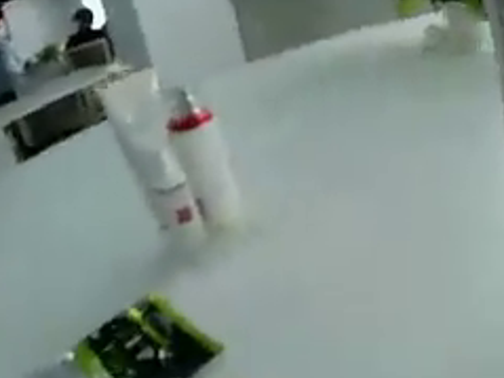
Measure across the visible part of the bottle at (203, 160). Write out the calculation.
Physical size ≈ 14.8 cm
Opposite edges: (181, 89), (224, 228)
Size in the image = √((224 − 181)² + (228 − 89)²) = 145 px
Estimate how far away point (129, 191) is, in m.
0.64
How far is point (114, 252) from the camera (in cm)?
49.2
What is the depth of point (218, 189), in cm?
44.2
